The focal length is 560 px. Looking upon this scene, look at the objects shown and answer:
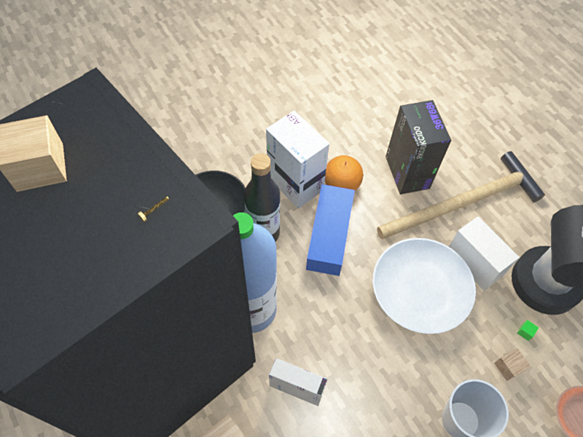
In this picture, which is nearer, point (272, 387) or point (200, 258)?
point (200, 258)

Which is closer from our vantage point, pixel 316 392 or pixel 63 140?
pixel 63 140

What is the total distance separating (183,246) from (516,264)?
28.08 inches

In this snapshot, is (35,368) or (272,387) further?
(272,387)

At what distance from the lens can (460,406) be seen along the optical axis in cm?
90.5

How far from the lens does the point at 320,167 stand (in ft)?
3.322

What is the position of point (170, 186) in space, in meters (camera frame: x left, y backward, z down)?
(0.114, -0.533, -0.030)

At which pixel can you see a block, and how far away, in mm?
(31,154), 493 mm

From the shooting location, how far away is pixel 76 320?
468 millimetres

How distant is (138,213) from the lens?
1.665 feet

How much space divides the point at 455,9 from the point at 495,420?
0.963 metres

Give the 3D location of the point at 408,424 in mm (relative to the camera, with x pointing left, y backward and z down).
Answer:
(-185, -894, 327)

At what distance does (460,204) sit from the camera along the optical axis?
42.13 inches

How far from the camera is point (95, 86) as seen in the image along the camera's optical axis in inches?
23.24

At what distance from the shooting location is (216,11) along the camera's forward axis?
1341 mm

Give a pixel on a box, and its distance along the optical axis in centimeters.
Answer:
[296, 382], 84.6 centimeters

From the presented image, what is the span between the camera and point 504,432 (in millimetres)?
892

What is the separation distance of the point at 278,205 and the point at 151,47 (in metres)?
0.577

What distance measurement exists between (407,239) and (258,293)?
33.7 cm
